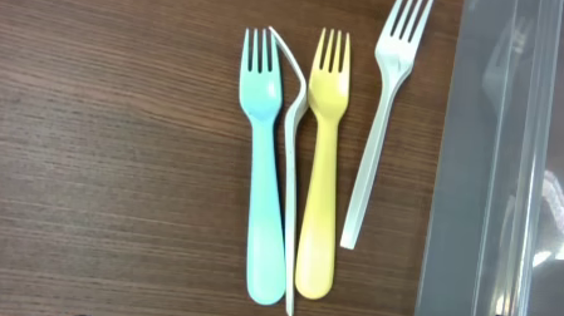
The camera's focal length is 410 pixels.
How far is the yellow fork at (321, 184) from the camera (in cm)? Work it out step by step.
True span ≈ 16.6 cm
Endpoints: (314, 299), (332, 30)
Apparent span = √((332 − 314)² + (299 − 30)²) = 270 px
Depth = focal length × true span ÷ apparent span = 410 × 16.6 ÷ 270 = 25.2 cm
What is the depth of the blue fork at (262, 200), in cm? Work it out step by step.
True span ≈ 15.2 cm
Endpoints: (260, 49), (265, 303)
Apparent span = √((265 − 260)² + (303 − 49)²) = 254 px
Depth = focal length × true span ÷ apparent span = 410 × 15.2 ÷ 254 = 24.5 cm
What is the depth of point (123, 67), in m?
0.24
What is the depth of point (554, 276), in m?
0.26
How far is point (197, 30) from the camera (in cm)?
24.5
